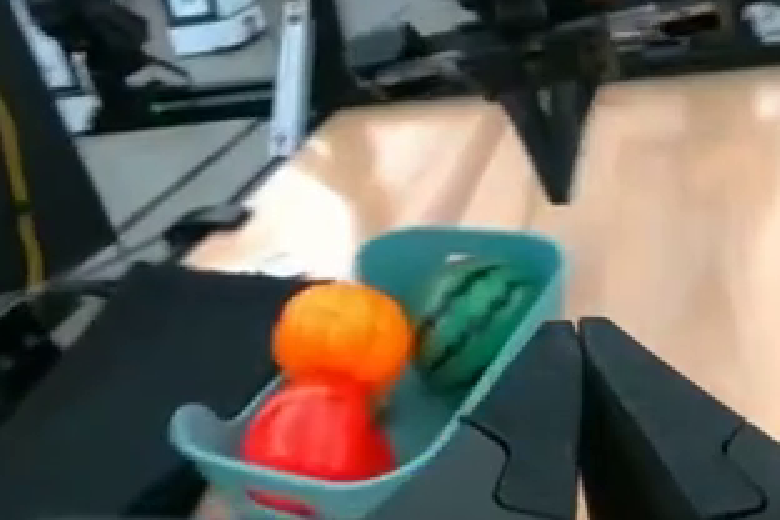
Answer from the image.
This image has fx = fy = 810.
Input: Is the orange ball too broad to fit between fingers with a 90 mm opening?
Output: no
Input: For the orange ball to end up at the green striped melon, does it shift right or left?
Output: right
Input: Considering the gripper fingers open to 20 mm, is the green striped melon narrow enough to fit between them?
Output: no
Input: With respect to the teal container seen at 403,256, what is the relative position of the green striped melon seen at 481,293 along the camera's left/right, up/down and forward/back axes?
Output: right by 35 mm / down by 13 mm / back by 38 mm
